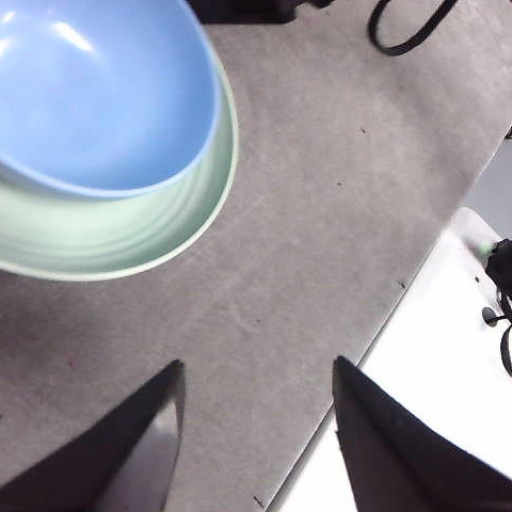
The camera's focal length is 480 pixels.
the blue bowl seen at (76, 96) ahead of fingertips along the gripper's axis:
20.3 centimetres
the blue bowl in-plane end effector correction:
left by 11.2 centimetres; up by 5.9 centimetres
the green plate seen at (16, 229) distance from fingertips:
18.4 centimetres
